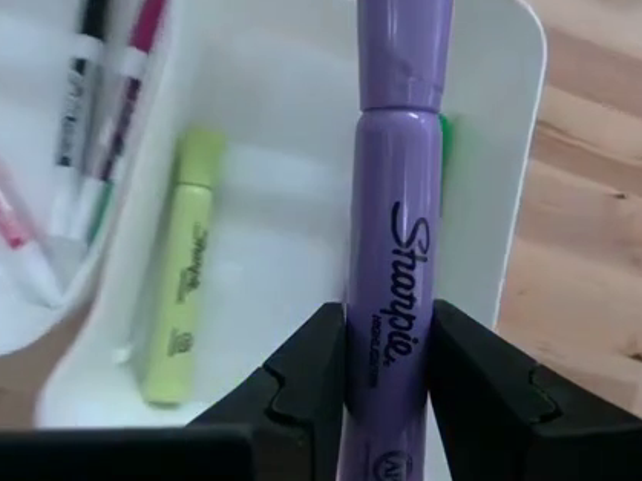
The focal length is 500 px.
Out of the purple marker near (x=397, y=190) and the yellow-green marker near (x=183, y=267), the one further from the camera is the yellow-green marker.
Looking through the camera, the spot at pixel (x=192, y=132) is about 22.5 centimetres away.
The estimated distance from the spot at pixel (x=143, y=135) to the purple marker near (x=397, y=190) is 12.7 centimetres.
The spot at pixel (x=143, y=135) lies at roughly 18.3 centimetres from the camera.
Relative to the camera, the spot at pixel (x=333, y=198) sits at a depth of 24.3 centimetres.
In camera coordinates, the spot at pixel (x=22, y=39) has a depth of 22.9 centimetres.
